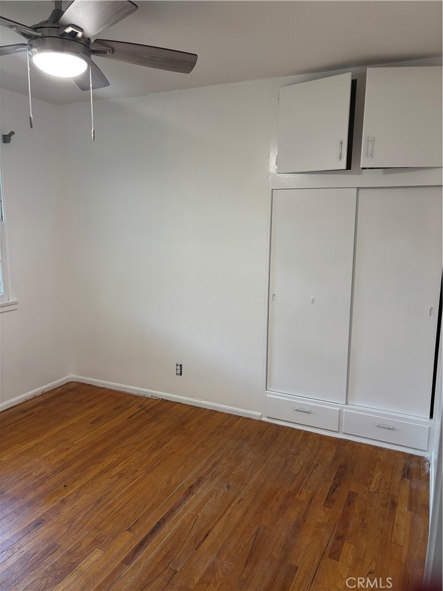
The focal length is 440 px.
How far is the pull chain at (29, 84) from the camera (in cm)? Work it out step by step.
Opposite edges: (28, 49), (31, 129)
Physical size ≈ 30.4 cm
Apparent size = sqrt((31 - 28)^2 + (129 - 49)^2) = 80 px
Depth = focal length * physical size / apparent size = 440 * 30.4 / 80 = 167.2 cm
